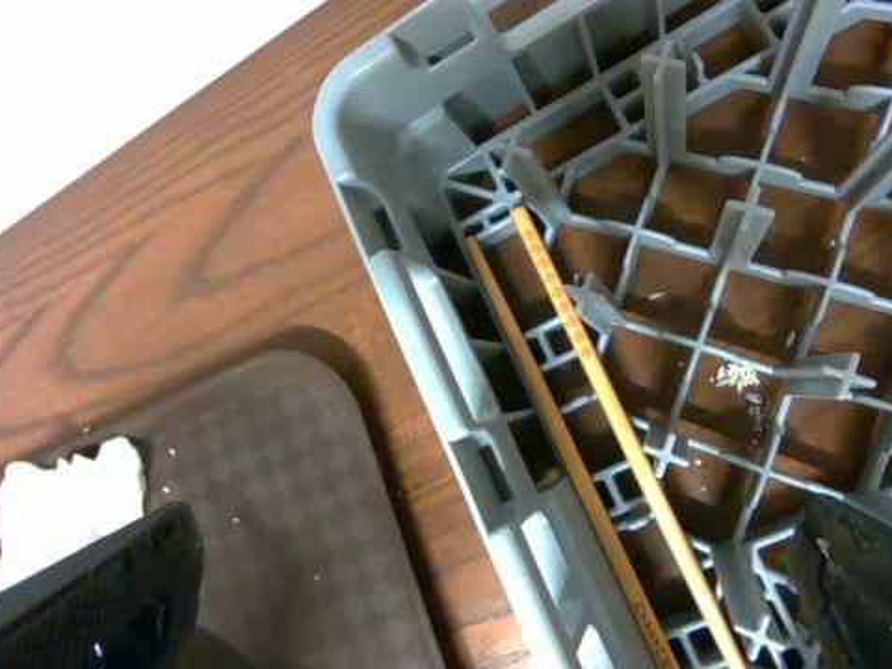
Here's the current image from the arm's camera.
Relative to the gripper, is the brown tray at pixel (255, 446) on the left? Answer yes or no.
Yes.
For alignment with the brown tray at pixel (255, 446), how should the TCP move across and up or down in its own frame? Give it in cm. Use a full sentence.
It's 12.4 cm left and 11.7 cm down in the gripper's frame.
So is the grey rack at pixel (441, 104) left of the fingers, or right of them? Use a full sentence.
Relative to my fingers, the grey rack at pixel (441, 104) is on my left.
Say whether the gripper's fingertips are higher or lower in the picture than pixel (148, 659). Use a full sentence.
In the picture, the gripper's fingertips appear higher than pixel (148, 659).
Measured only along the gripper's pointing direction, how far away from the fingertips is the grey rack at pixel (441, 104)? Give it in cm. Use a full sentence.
For the fingertips to be even with the grey rack at pixel (441, 104), the arm must advance 18.4 cm.
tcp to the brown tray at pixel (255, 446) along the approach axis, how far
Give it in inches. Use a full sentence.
The remaining forward travel before the fingers are even with the brown tray at pixel (255, 446) is 7.6 in.
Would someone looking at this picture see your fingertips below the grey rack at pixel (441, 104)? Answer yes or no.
Yes.
